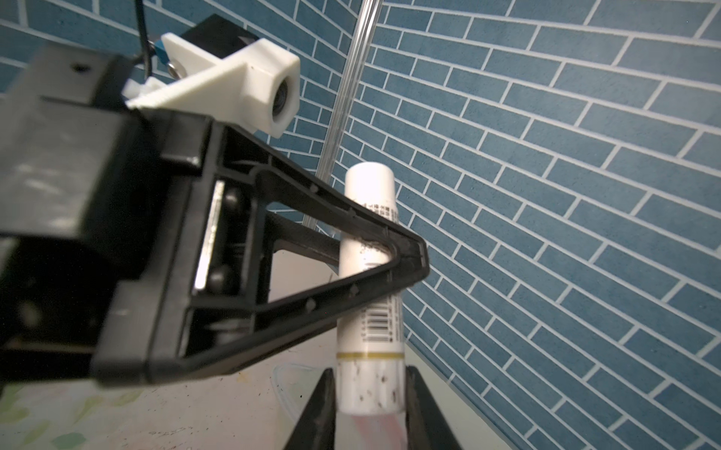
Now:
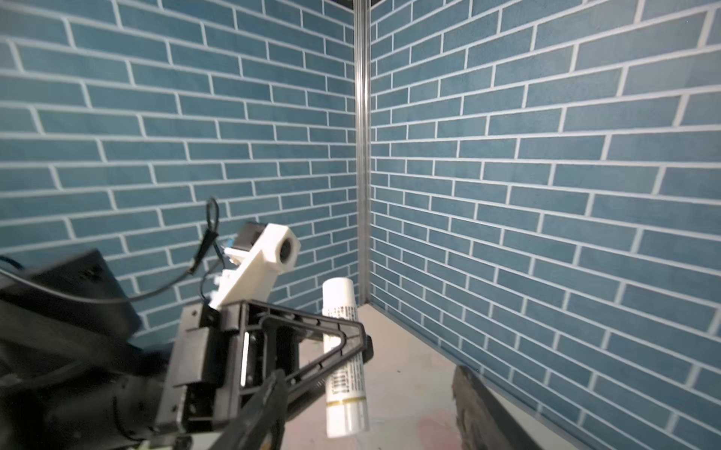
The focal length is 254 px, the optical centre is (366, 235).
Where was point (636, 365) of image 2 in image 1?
[551, 356]
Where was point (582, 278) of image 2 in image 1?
[536, 273]
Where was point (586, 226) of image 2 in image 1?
[560, 227]
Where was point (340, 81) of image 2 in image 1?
out of view
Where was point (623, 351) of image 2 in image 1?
[544, 344]
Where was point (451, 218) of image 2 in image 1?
[429, 182]
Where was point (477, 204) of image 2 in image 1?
[462, 175]
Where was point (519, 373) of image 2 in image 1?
[445, 344]
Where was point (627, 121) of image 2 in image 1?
[639, 139]
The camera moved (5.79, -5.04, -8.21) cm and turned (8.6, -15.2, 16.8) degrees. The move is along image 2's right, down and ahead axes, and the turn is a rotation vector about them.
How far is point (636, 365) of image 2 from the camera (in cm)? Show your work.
In image 1: (551, 356)
Lens distortion: small, but non-square pixels can throw off triangulation
Depth by eye ≈ 39.9 cm
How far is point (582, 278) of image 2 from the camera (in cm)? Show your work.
In image 1: (536, 273)
Lens distortion: small
Without the rotation = (536, 273) rotated by (-8.6, 15.2, -16.8) degrees = (675, 250)
Disparity in x = 675 - 582 = 93 px
Pixels from centre = 675 - 366 = 309 px
Depth = (focal length × move right - pixels from centre × move ahead) / disparity = (254 × 5.79 - 309 × (-8.21)) / 93 = (1470.66 - (-2536.89)) / 93 = 4007.55 / 93 = 43.1 cm
